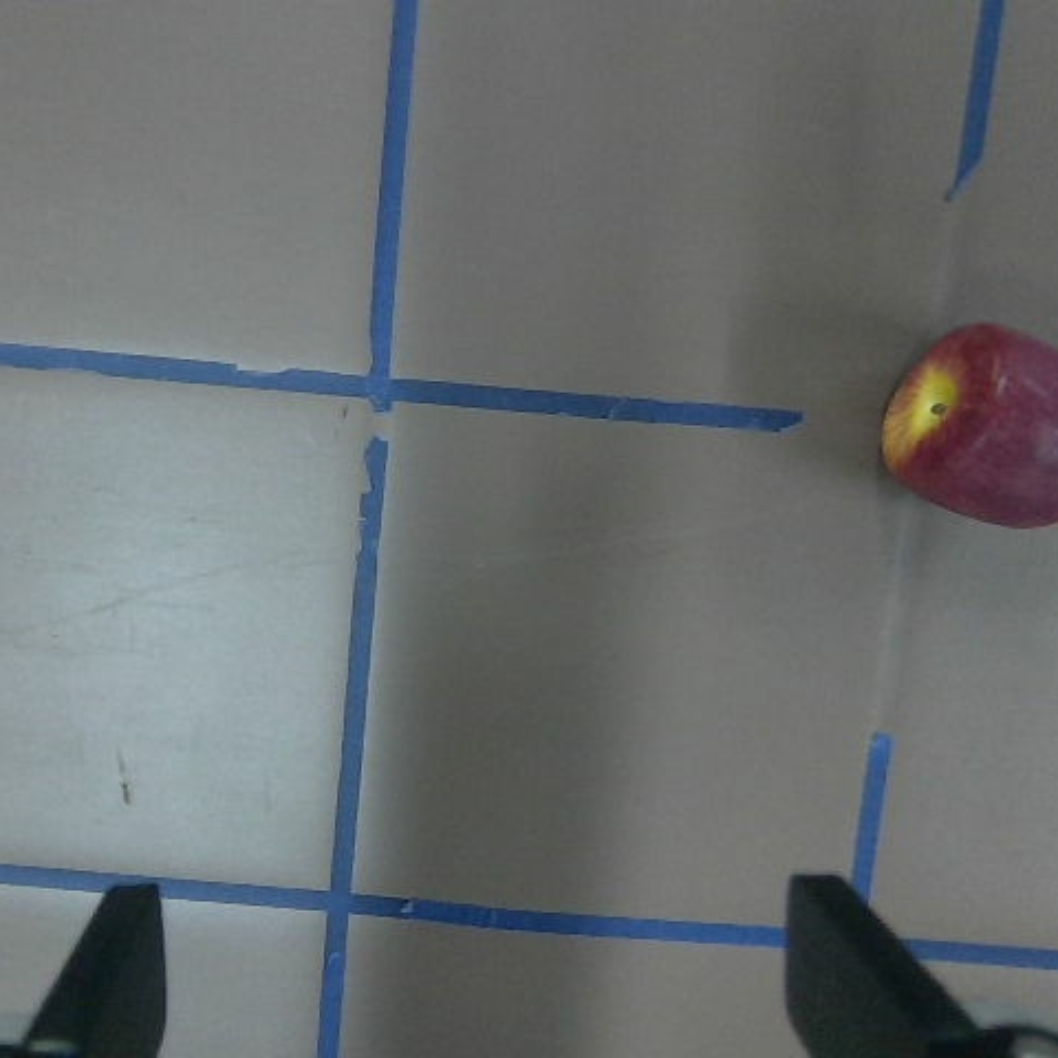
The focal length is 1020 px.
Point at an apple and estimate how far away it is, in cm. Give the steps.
Position in the image: (988, 413)
Endpoints: (985, 322), (985, 521)
Size in the image = 521 - 322 = 199 px
Real size ≈ 8.0 cm
Distance from the camera = focal length * real size / size in the image = 1020 * 8.0 / 199 = 41.0 cm
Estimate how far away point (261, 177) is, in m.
0.436
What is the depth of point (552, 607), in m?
0.459
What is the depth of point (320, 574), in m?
0.457
